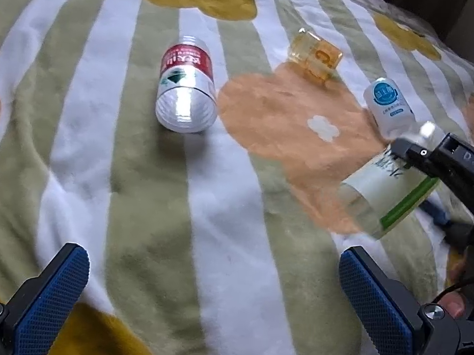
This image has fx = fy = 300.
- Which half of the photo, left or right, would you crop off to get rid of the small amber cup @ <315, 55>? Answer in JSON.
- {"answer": "right"}
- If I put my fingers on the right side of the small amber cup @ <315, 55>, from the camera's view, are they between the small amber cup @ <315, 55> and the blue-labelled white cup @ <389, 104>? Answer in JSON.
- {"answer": "yes"}
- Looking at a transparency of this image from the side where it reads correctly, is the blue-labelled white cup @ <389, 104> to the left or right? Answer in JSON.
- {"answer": "right"}
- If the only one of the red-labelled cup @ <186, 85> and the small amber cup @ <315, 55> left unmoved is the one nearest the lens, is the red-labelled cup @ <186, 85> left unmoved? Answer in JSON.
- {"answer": "yes"}
